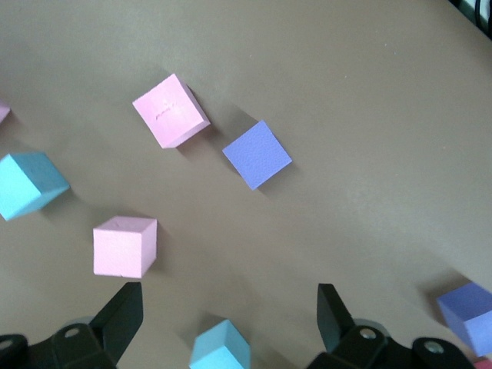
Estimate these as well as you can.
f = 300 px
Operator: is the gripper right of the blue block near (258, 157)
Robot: No.
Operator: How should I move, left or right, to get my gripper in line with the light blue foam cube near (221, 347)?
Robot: Left.
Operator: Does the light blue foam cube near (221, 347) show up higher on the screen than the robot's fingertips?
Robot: No.
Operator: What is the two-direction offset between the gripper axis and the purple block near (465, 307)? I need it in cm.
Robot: 31.2 cm to the right, then 12.5 cm down.
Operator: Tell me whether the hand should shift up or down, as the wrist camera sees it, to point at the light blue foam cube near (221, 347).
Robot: Down.
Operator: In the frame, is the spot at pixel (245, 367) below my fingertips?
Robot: Yes.
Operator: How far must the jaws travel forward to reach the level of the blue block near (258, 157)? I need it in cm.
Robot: 19.7 cm.
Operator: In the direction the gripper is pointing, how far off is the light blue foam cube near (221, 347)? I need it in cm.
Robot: 22.1 cm.
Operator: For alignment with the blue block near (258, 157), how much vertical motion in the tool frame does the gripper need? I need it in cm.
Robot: 8.1 cm up.
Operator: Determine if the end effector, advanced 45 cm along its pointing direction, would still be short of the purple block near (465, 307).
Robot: No.
